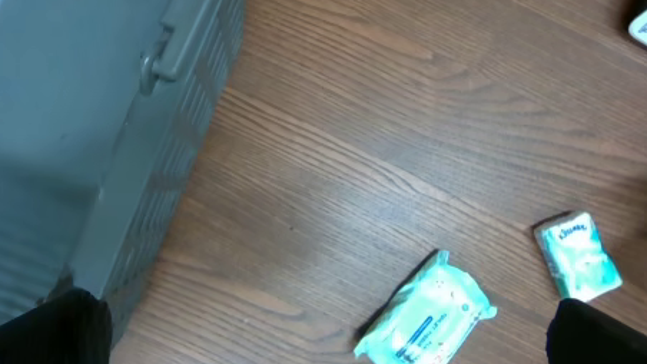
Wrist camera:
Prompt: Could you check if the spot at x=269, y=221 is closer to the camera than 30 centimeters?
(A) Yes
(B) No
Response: (B) No

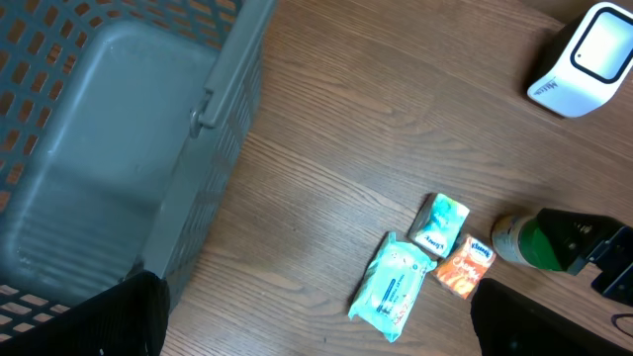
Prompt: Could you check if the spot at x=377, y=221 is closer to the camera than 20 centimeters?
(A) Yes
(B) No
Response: (B) No

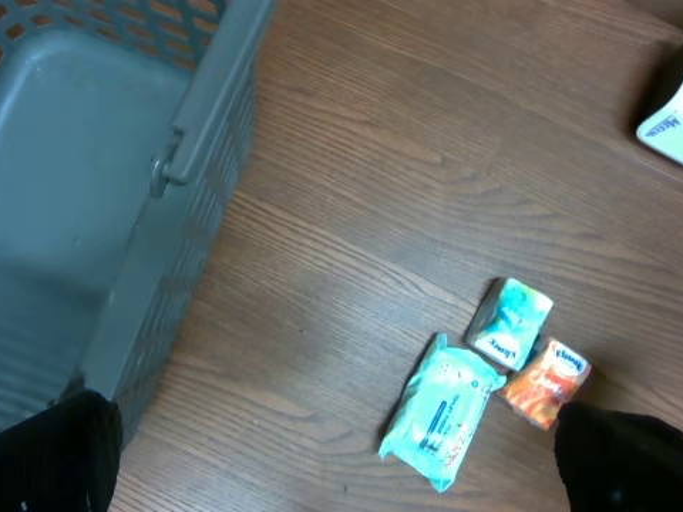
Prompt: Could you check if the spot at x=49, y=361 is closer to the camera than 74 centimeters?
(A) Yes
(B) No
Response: (A) Yes

